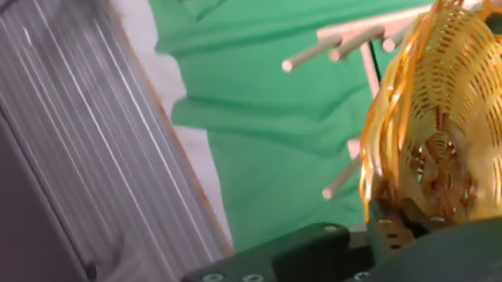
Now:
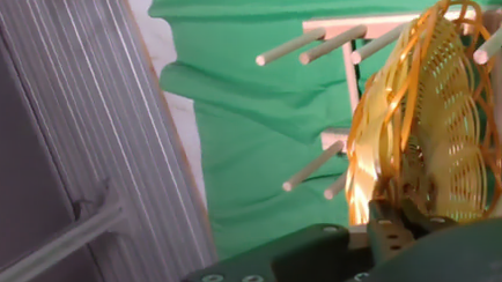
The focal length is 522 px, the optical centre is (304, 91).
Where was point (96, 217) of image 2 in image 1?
[113, 277]
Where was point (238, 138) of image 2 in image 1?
[260, 165]
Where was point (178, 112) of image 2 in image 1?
[192, 150]
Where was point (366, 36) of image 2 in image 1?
[384, 34]
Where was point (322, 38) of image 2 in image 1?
[338, 44]
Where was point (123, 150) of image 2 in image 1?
[136, 202]
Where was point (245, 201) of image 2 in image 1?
[274, 232]
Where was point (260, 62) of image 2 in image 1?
[289, 70]
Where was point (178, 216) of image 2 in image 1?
[202, 262]
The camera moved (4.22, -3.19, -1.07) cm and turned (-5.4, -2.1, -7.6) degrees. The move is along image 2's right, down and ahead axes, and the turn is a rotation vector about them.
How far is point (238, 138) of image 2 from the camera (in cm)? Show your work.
Match in image 1: (260, 165)
Lens distortion: small
Corrected for the turn = (260, 165) rotated by (5.4, 2.1, 7.6) degrees = (273, 110)
Parallax in x = 273 - 238 = 35 px
Pixels from centre = 273 - 304 = -31 px
Depth = (focal length · move right - pixels from centre · move ahead) / parallax = (522 · 4.22 - (-31) · (-1.07)) / 35 = (2202.84 - 33.17) / 35 = 2169.67 / 35 = 62.0 cm
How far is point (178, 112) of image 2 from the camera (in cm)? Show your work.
Match in image 1: (192, 150)
Lens distortion: small
Corrected for the turn = (192, 150) rotated by (5.4, 2.1, 7.6) degrees = (209, 87)
Parallax in x = 209 - 178 = 31 px
Pixels from centre = 209 - 304 = -95 px
Depth = (focal length · move right - pixels from centre · move ahead) / parallax = (522 · 4.22 - (-95) · (-1.07)) / 31 = (2202.84 - 101.65) / 31 = 2101.19 / 31 = 67.8 cm
